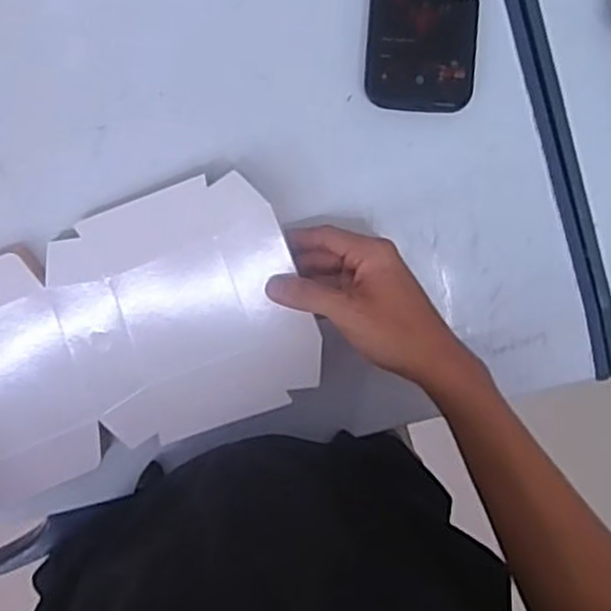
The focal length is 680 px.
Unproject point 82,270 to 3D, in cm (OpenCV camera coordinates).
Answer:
(-17.0, -2.8, 50.9)

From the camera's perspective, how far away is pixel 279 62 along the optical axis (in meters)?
0.503

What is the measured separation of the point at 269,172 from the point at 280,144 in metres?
0.023

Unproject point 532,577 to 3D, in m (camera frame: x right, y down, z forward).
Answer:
(0.135, 0.158, 0.477)

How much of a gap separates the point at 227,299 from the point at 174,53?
19.4cm

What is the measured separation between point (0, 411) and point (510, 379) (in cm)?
39.7

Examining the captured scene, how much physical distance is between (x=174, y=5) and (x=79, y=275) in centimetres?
22.0

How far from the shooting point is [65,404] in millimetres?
531

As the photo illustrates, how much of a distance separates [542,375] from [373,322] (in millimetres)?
184

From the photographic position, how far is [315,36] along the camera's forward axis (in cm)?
49.7

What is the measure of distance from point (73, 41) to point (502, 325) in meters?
0.406

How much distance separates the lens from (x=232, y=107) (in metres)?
0.509

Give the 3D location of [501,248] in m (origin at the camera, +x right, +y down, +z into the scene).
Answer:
(0.152, -0.049, 0.551)

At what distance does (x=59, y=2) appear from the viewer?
1.576 ft

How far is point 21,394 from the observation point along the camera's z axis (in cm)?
52.5

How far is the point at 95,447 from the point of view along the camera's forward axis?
1.778ft

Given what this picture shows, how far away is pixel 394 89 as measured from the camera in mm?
501

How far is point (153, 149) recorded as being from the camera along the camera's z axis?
0.509m
